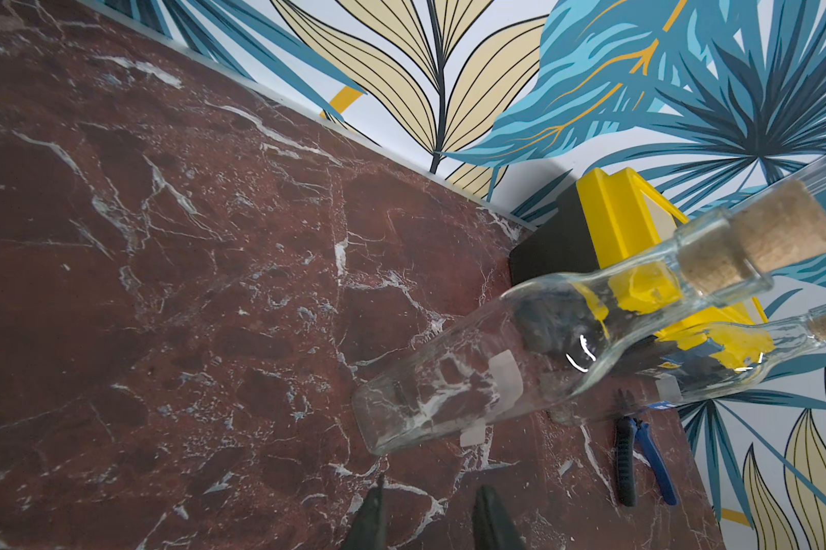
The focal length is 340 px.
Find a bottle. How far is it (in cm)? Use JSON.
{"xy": [541, 341], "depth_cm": 15.0}
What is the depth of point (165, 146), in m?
0.28
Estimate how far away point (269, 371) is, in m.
0.26
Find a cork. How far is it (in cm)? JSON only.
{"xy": [784, 231], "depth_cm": 10.0}
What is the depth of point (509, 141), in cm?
48.6
